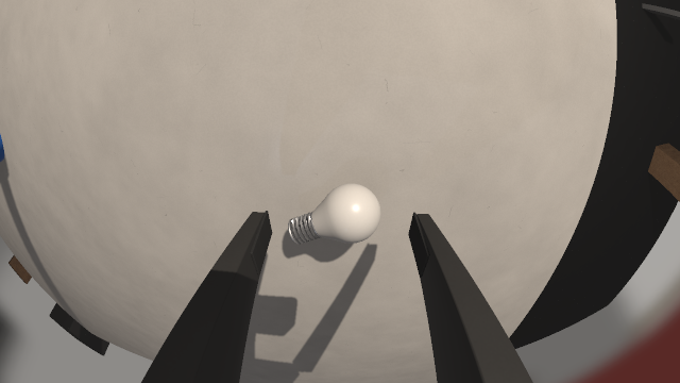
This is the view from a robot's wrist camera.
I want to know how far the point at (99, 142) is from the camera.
It's 112mm away.
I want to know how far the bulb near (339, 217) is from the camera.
It's 106mm away.
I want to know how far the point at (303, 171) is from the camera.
It's 123mm away.
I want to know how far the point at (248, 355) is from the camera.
It's 303mm away.
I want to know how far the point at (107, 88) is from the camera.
It's 93mm away.
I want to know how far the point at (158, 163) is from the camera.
It's 121mm away.
